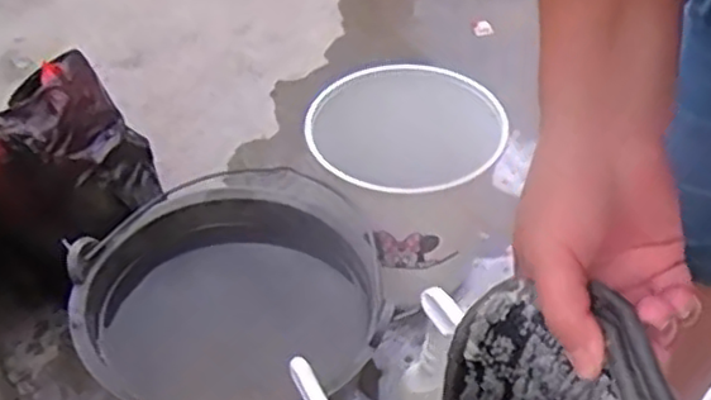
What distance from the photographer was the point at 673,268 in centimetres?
38.4

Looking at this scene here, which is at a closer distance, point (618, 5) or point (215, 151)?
point (618, 5)

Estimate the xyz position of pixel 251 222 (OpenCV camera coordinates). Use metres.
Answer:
(-0.119, 0.025, 0.921)

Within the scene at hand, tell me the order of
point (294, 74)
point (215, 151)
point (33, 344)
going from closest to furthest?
point (33, 344), point (215, 151), point (294, 74)

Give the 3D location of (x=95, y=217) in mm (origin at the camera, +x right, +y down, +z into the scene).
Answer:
(-330, 22, 1032)

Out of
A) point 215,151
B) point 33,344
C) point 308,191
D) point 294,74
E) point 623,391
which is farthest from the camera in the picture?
point 294,74

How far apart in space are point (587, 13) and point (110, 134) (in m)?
0.800

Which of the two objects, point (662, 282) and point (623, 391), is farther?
point (662, 282)

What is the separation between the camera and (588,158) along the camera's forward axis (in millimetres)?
355

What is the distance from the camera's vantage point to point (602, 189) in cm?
35.7

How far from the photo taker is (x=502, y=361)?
38.5 cm

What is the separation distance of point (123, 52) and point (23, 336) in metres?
0.637

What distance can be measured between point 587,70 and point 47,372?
2.898ft

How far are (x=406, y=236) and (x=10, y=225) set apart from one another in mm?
475

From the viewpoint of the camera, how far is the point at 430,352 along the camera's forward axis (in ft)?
2.890

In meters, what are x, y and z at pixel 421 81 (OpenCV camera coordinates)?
(0.083, -0.147, 0.998)

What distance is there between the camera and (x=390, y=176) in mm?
931

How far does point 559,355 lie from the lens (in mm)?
369

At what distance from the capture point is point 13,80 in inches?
59.42

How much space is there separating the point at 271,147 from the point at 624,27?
3.363 ft

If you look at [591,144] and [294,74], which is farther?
[294,74]

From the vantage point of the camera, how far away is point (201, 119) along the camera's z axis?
1.352 metres

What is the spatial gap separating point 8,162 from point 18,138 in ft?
0.102
